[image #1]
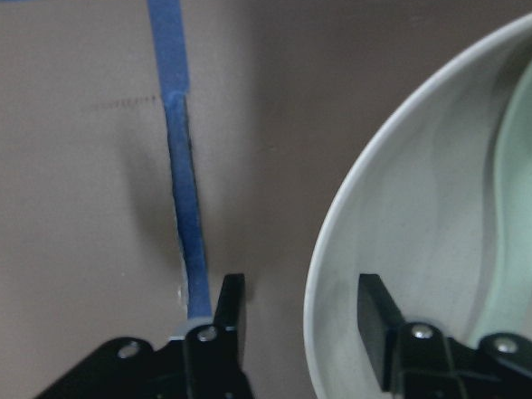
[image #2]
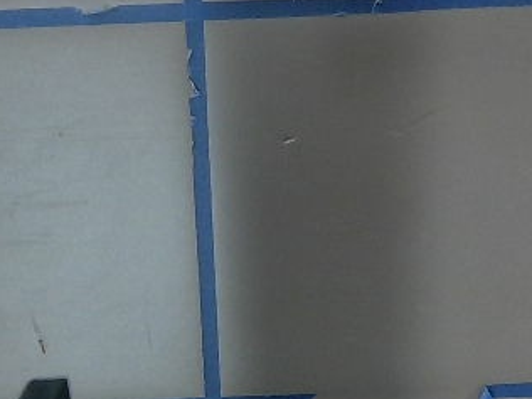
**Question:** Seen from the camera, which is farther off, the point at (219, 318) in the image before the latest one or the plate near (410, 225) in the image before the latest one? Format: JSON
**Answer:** {"answer": "plate near (410, 225) in the image before the latest one"}

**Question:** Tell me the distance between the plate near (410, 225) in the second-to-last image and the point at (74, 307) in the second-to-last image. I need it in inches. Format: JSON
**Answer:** {"answer_in": 5.2}

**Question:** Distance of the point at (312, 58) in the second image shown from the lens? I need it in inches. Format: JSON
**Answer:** {"answer_in": 17.1}

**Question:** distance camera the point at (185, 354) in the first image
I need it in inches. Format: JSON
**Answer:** {"answer_in": 4.0}

